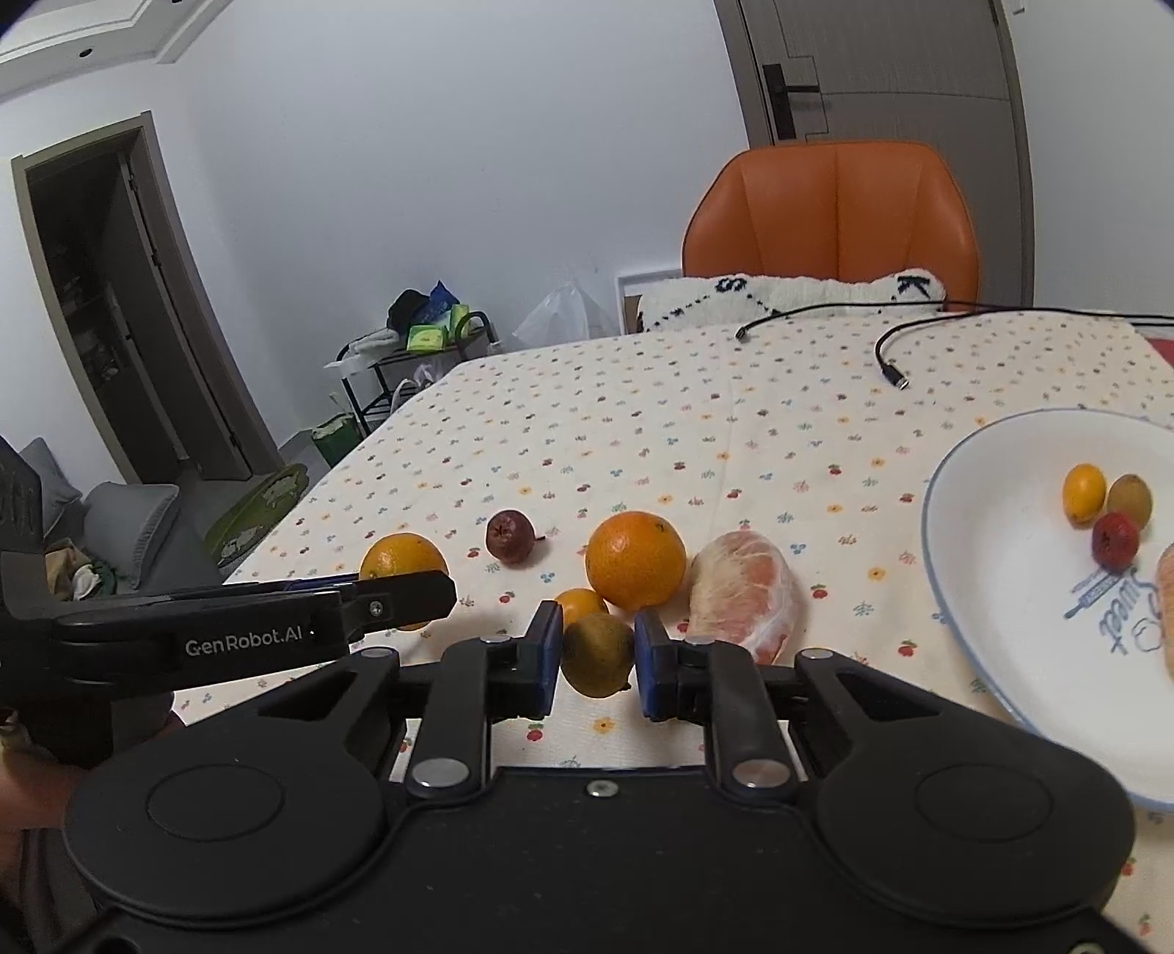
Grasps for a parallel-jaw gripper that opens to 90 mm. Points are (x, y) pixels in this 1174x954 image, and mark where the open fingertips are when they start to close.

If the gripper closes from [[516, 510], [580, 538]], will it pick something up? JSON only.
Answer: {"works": false, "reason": "slips"}

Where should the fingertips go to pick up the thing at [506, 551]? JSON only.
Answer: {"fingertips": [[481, 531], [553, 565]]}

